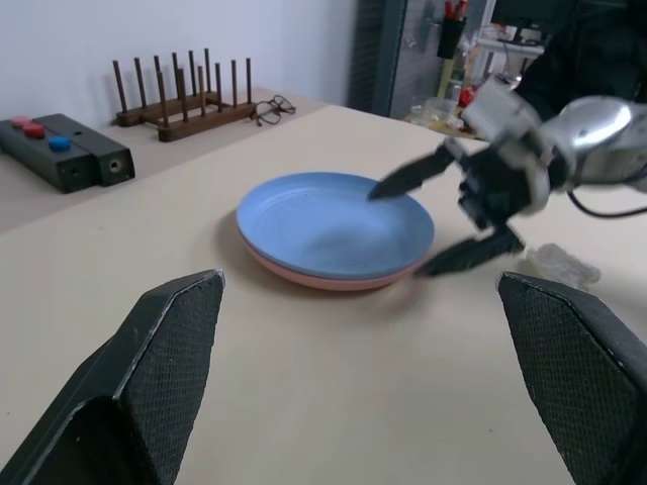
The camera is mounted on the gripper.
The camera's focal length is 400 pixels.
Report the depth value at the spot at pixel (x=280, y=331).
I'd say 0.29 m.
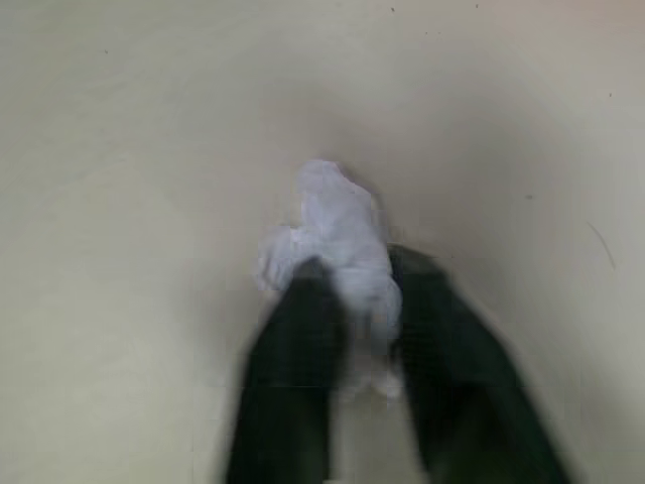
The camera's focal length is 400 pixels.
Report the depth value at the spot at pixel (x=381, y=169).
I'd say 0.11 m.
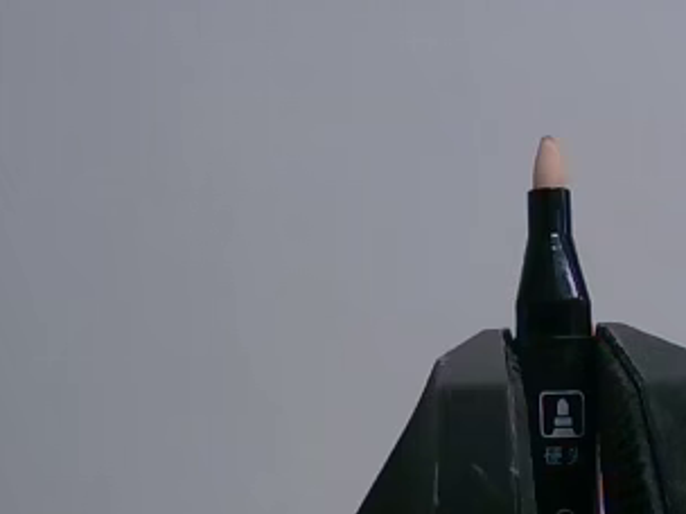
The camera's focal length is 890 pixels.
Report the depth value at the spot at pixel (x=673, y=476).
I'd say 0.07 m.
